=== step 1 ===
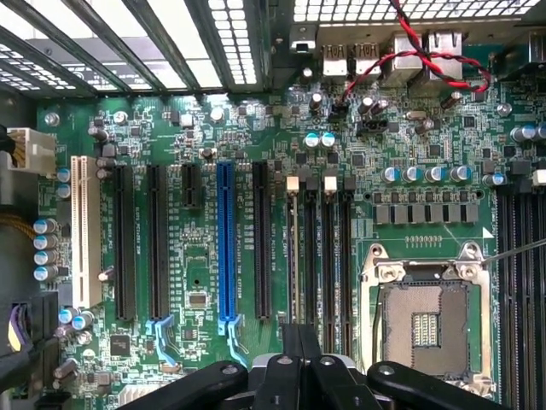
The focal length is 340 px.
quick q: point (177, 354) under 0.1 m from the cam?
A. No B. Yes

A.

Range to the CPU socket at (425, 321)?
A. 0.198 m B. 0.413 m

A.

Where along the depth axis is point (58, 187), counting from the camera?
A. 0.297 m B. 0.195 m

B.

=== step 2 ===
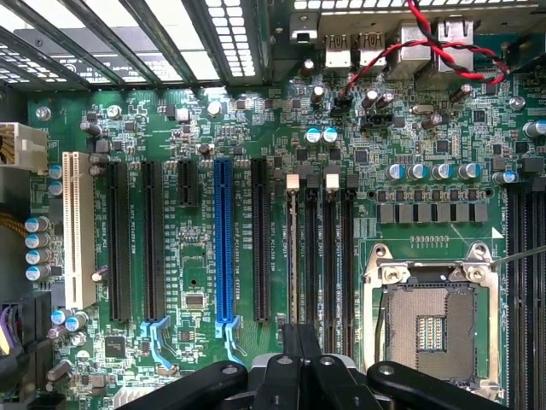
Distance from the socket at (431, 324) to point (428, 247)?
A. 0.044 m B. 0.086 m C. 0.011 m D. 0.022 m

A.

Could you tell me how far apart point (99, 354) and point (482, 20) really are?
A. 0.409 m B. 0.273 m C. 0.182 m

B.

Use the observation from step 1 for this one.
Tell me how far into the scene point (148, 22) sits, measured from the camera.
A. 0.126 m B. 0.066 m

A.

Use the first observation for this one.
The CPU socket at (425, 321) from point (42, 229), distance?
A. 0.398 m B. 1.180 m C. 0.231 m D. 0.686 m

C.

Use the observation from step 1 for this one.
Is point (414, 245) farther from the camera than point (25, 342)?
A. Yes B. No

A.

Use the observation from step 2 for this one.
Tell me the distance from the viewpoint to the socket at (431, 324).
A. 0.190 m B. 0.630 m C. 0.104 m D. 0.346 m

A.

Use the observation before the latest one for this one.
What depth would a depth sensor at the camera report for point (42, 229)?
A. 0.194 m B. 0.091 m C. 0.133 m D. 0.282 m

A.

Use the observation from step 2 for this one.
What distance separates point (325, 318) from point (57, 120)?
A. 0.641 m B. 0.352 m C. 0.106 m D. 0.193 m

D.

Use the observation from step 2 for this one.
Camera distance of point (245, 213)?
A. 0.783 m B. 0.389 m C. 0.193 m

C.

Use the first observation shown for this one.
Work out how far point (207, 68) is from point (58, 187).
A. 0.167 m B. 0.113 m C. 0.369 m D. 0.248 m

B.

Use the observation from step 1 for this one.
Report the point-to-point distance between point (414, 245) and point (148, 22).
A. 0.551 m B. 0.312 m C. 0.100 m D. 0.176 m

D.

